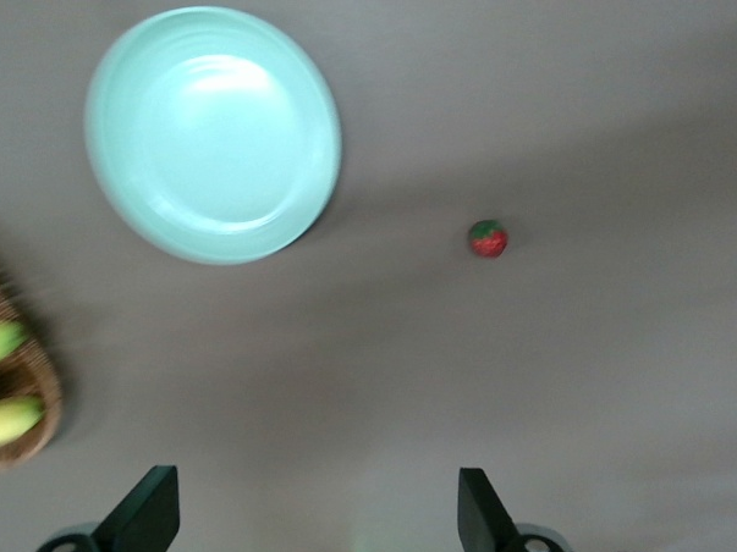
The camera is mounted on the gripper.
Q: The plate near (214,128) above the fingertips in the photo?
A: Yes.
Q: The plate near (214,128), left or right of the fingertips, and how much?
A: Around 104 mm to the left.
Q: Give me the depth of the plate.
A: 398 mm or so.
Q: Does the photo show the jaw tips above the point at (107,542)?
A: Yes.
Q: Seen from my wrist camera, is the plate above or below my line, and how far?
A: Roughly 184 mm up.
